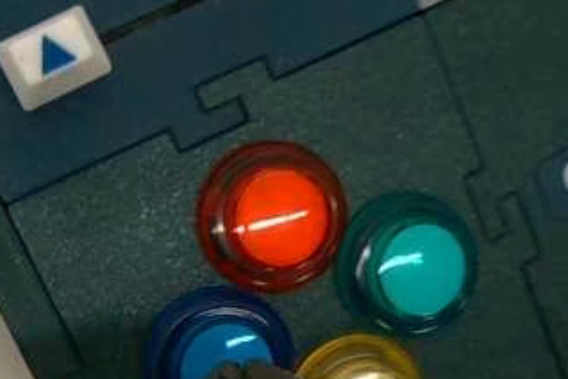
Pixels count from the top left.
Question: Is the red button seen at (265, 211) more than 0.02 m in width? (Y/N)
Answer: Y

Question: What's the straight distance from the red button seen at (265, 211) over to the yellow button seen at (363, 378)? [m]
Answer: 0.043 m

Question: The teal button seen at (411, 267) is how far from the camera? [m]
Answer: 0.166 m

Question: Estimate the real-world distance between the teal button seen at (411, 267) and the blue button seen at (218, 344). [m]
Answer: 0.045 m

